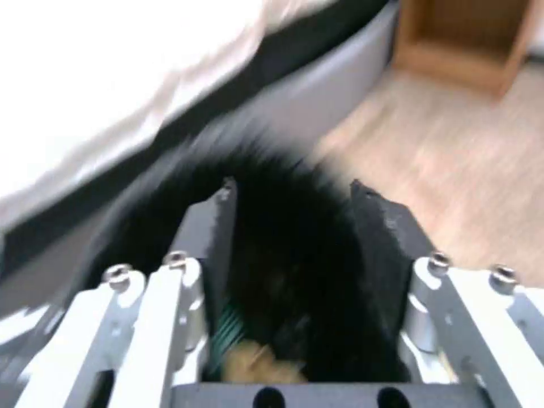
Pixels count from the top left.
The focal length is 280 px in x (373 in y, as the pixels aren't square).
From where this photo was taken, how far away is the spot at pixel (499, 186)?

Its depth is about 739 mm.

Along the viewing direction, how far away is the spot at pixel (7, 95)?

That's 366 mm.

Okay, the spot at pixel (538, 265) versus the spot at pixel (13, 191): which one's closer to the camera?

The spot at pixel (13, 191).

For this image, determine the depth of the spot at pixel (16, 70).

About 364 mm from the camera.

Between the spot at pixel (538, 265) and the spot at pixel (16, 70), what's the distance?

978 mm

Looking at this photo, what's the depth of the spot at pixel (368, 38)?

976 mm.

